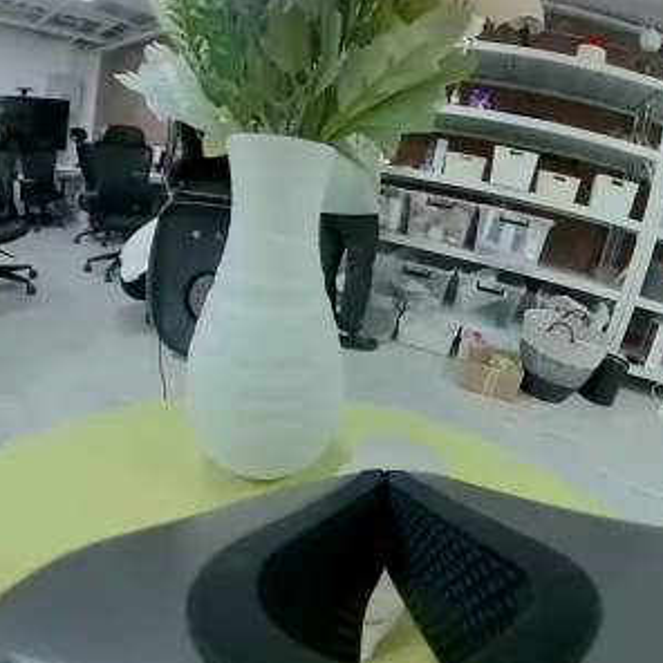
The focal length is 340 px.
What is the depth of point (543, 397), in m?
1.637
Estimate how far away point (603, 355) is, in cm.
146.2
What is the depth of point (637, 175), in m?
1.903
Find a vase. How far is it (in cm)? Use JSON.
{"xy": [263, 341], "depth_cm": 16.2}
